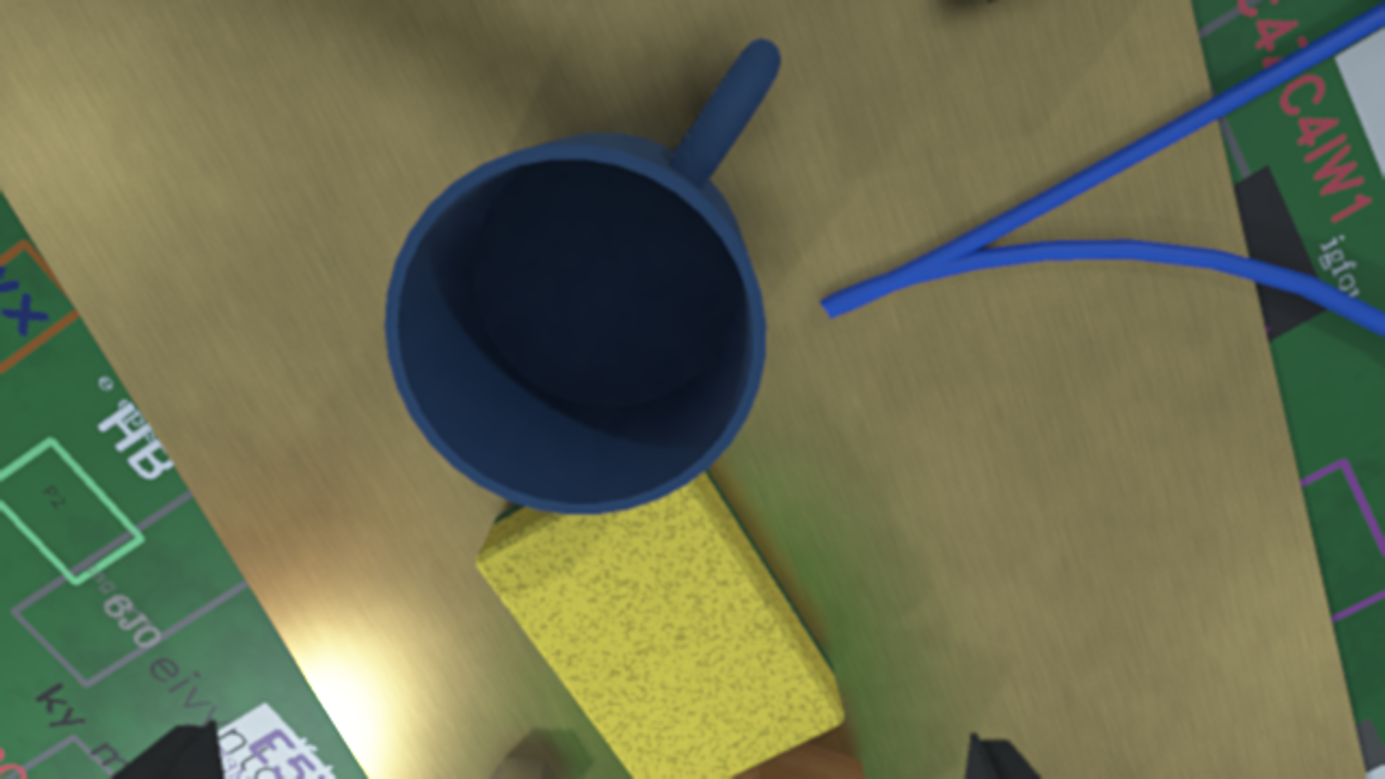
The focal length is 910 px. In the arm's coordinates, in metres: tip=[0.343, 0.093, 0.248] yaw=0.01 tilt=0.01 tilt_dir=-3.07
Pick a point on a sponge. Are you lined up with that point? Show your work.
Sponge: pixel (667, 630)
Where the gripper would land: (658, 353)
Offset right in the picture ≈ 0.004 m
Offset up in the picture ≈ -0.083 m
Picture right, in the arm's axes = (cos(yaw), sin(yaw)) = (cos(0.01), sin(0.01)) = (1.000, 0.010)
Picture up, in the arm's axes = (-sin(yaw), cos(yaw)) = (-0.010, 1.000)
Move = offset right × picture right + offset up × picture up = 0.004 × (1.000, 0.010) + (-0.083) × (-0.010, 1.000) = (0.005, -0.083) m
Goal = tip + move = (0.343, 0.093) + (0.005, -0.083) = (0.348, 0.010) m
Distance to move = √(0.005² + (-0.083)²) = 0.083 m
Lined up (within 0.02 m)? 0.083 ≥ 0.02, so no
